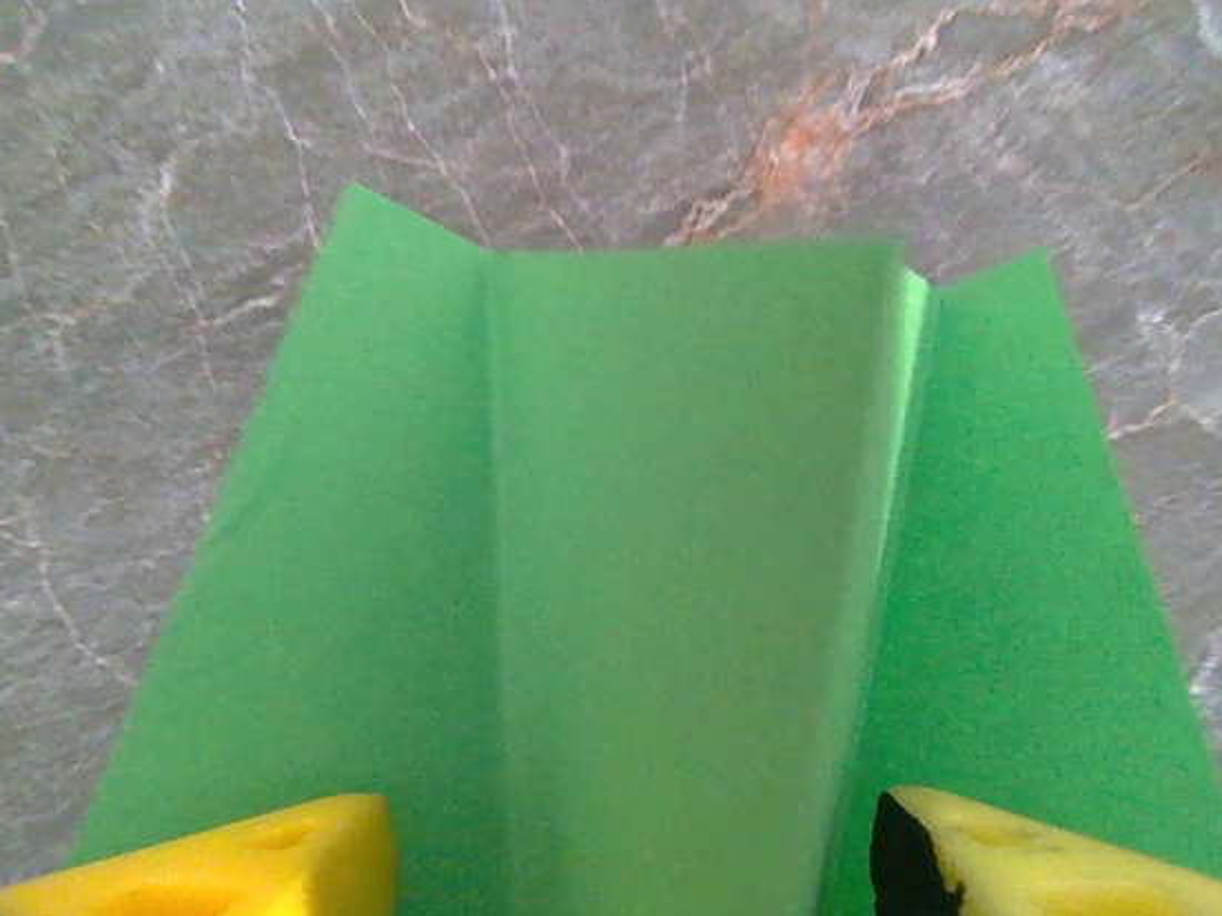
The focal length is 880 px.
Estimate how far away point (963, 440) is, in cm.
11.2
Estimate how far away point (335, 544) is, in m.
0.104
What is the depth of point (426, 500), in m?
0.105
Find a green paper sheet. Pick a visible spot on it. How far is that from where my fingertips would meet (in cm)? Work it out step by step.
Where the fingertips would meet: pixel (621, 837), depth ≈ 9.4 cm
Green paper sheet: pixel (555, 577), depth ≈ 10.3 cm
Forward = object depth − fingertip depth = 10.3 − 9.4 = 0.9 cm
Right of the fingertips ≈ -0.8 cm
Down from the fingertips ≈ -2.7 cm
Total distance = √(forward² + right² + down²) = √(0.9² + (-0.8)² + (-2.7)²) = 3.0 cm
